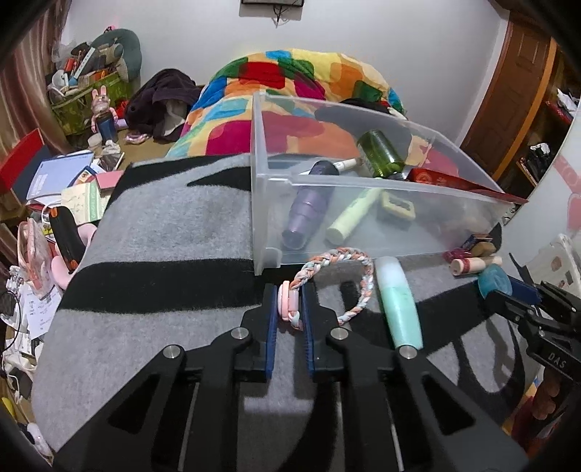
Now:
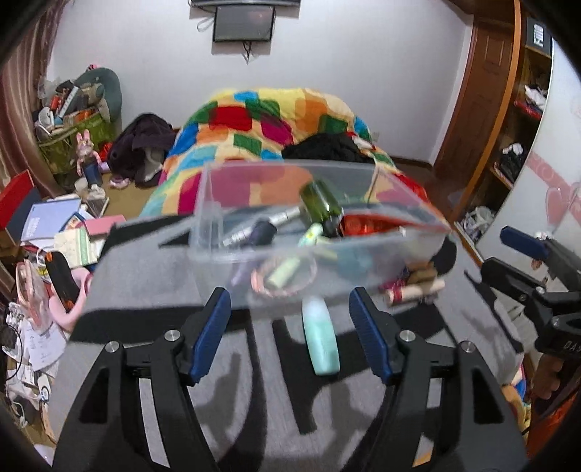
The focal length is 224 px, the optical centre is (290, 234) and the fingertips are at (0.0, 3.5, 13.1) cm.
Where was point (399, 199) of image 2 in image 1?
[460, 163]
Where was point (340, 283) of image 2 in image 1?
[407, 245]
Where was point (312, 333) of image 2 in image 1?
[389, 300]
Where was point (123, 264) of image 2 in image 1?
[137, 205]
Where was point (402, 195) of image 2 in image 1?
[463, 160]
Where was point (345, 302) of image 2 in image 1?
[414, 269]
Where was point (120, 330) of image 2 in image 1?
[129, 292]
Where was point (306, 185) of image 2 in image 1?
[366, 134]
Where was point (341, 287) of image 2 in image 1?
[408, 250]
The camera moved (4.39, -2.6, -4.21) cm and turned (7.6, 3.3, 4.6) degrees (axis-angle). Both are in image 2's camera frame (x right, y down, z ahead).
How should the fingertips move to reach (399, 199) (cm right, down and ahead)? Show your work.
Same point in image 1: (460, 163)
Lens distortion: too large to triangulate
Estimated depth ≈ 28.1 cm
Right of the camera ≈ 15.0 cm
Down from the camera ≈ -4.9 cm
From the fingertips = (right, down, depth) − fingertips = (15.0, -4.9, 28.1) − (0.0, 3.5, 13.1) = (15.0, -8.4, 15.0) cm
If I closed now, would that point be between the fingertips? no
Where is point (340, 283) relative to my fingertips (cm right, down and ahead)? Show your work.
Same point in image 1: (407, 245)
Lens distortion: too large to triangulate
Estimated depth ≈ 20.2 cm
Right of the camera ≈ 4.6 cm
Down from the camera ≈ 4.6 cm
From the fingertips = (right, down, depth) − fingertips = (4.6, 4.6, 20.2) − (0.0, 3.5, 13.1) = (4.6, 1.1, 7.1) cm
If I closed now, would that point be between the fingertips? no
